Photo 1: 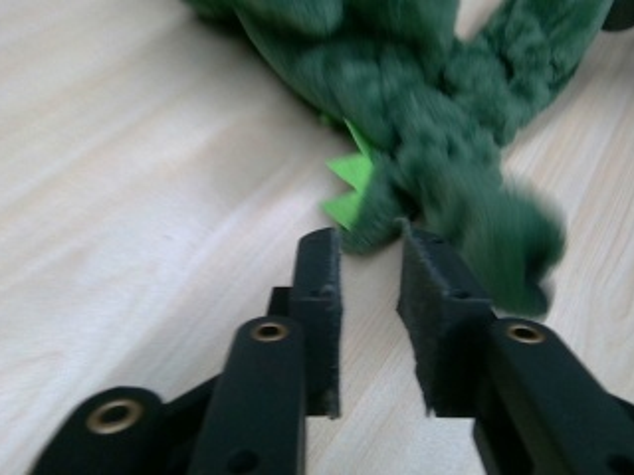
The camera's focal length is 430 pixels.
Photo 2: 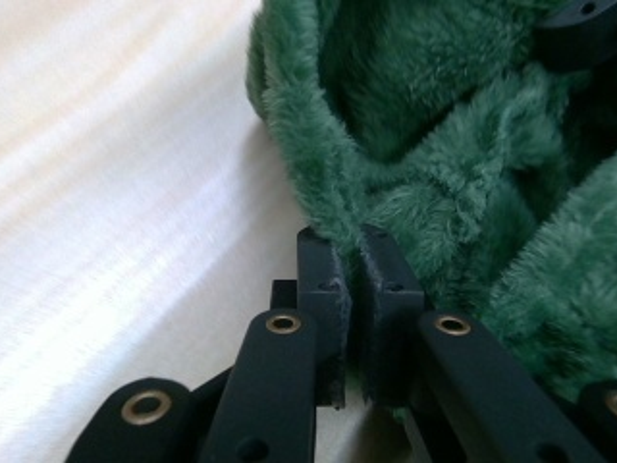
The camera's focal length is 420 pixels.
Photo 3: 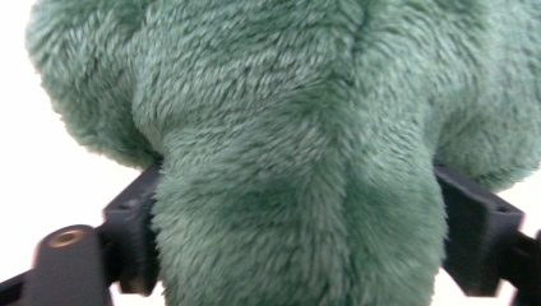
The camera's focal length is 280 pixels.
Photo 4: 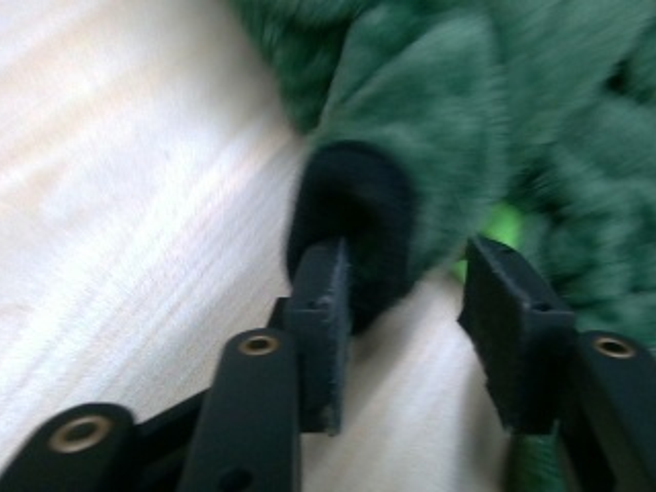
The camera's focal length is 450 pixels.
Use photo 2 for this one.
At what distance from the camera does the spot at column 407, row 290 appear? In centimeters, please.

Depth: 7.6 cm.

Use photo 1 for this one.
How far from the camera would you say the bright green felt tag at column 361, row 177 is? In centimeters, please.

Estimated at 18.0 cm.

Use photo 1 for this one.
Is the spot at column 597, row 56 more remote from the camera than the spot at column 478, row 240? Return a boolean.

True

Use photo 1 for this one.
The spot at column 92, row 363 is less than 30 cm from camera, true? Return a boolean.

True

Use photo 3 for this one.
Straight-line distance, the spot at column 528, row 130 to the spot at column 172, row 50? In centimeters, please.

approx 10.7 cm

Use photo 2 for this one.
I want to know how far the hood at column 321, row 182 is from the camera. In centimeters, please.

Depth: 9.0 cm.

